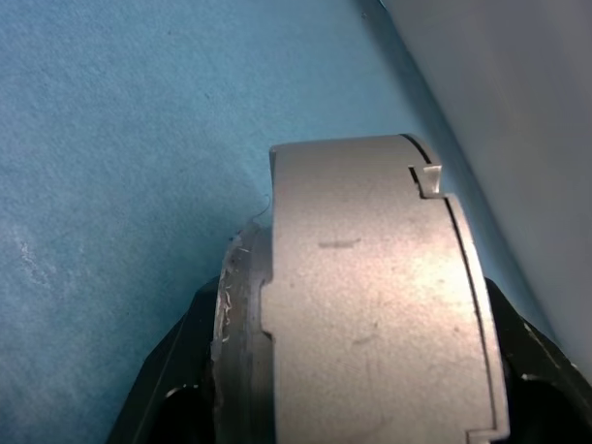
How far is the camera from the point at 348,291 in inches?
2.39

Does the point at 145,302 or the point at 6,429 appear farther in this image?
the point at 145,302

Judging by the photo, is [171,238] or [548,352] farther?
[171,238]

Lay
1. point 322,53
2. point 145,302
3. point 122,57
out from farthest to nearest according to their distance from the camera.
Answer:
1. point 322,53
2. point 122,57
3. point 145,302

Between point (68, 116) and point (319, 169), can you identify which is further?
point (68, 116)

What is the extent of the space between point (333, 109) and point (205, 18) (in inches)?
3.01

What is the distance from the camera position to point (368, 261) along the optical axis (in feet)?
0.206

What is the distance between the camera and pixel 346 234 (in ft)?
0.213

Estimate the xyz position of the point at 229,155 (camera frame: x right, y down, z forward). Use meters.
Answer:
(-0.023, -0.023, 0.134)

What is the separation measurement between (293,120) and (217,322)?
120 millimetres

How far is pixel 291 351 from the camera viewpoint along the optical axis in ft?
0.190

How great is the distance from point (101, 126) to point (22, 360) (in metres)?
0.062

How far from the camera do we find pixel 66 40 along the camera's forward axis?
4.29 inches

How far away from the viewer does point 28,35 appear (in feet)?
0.336

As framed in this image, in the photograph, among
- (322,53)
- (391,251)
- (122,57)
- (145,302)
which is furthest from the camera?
(322,53)

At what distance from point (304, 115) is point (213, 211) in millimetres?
79

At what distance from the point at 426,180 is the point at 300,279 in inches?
1.20

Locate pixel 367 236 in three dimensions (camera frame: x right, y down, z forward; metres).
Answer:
(0.012, 0.002, 0.065)

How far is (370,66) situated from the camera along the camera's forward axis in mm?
247

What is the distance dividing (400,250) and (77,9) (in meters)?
0.119

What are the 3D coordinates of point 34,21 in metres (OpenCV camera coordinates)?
(-0.072, -0.055, 0.105)

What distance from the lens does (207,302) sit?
8.4cm

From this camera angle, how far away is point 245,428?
65 millimetres
